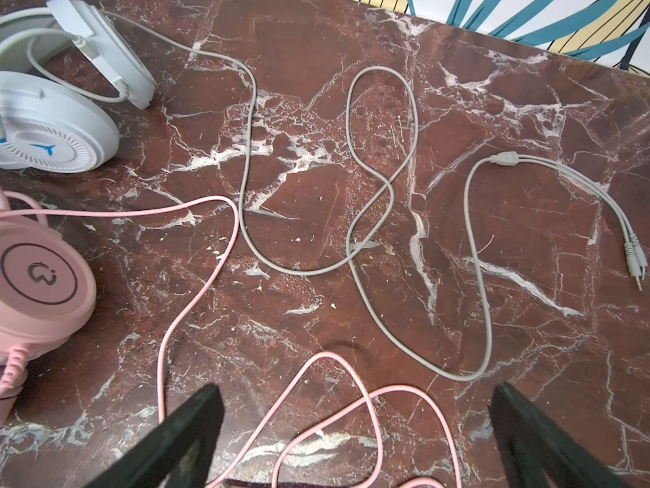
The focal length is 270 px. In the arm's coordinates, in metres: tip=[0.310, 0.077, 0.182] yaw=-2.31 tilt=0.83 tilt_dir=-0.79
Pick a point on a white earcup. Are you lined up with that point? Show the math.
White earcup: at (62, 133)
Going straight down, the gripper lands at: (340, 367)
Offset right in the image ~ -0.257 m
Offset up in the image ~ 0.187 m
Image right, in the arm's axes = (cos(yaw), sin(yaw)) = (cos(-2.31), sin(-2.31)) = (-0.674, -0.739)
Image up, in the arm's axes = (-sin(yaw), cos(yaw)) = (0.739, -0.674)
Move = offset right * image right + offset up * image up = -0.257 * (-0.674, -0.739) + 0.187 * (0.739, -0.674) = (0.311, 0.064) m
Target = tip + move = (0.310, 0.077) + (0.311, 0.064) = (0.621, 0.141) m
Distance to move = sqrt(0.311**2 + 0.064**2) = 0.318 m
Lined up (within 0.02 m)? 0.318 >= 0.02, so no
